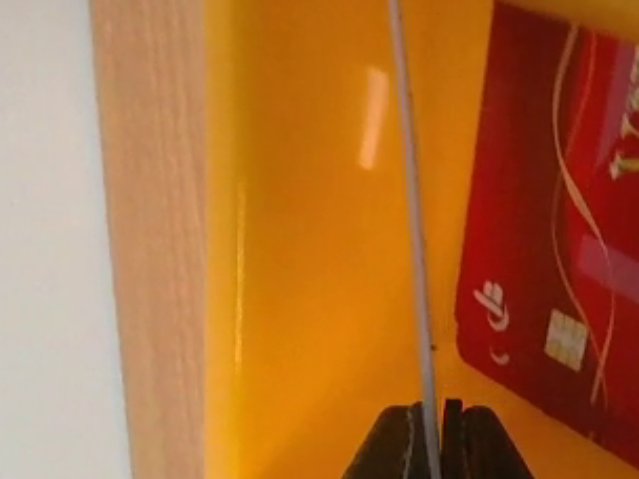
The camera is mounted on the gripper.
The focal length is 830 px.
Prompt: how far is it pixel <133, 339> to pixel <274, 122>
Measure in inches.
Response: The straight-line distance between pixel <133, 339> and pixel <274, 122> is 10 in.

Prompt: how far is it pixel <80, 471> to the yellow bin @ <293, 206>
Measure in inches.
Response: The straight-line distance between pixel <80, 471> and the yellow bin @ <293, 206> is 12 in.

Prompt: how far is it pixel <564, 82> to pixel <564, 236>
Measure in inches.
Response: The straight-line distance between pixel <564, 82> and pixel <564, 236> is 1 in.

